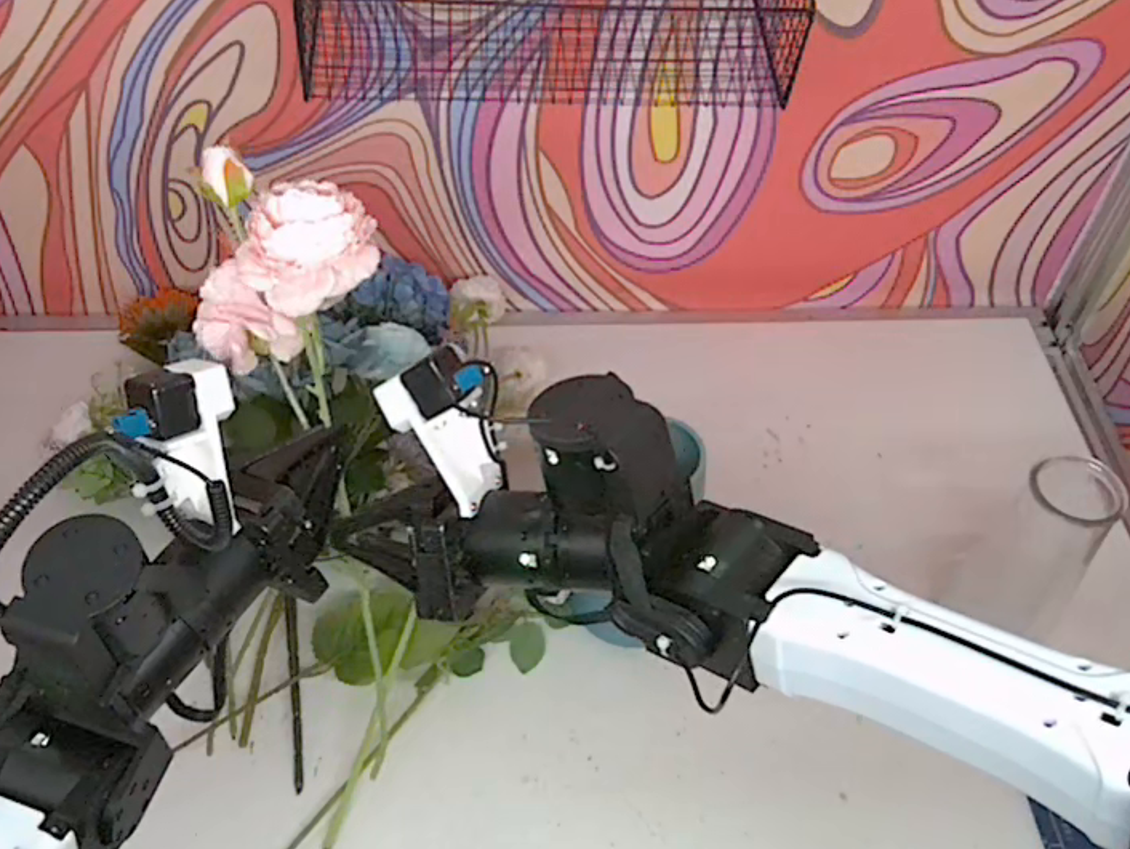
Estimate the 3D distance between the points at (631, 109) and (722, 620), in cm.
66.5
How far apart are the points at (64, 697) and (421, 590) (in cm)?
20.3
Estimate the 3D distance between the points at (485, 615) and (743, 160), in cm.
53.2
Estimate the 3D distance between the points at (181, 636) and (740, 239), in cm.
80.3
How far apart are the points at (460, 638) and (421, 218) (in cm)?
45.8
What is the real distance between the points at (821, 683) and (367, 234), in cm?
32.8
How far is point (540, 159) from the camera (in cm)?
115.0
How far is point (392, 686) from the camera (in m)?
0.927
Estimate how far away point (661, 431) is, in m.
0.599
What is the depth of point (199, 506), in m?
0.659
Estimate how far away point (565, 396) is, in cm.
62.5
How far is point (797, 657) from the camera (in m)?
0.563
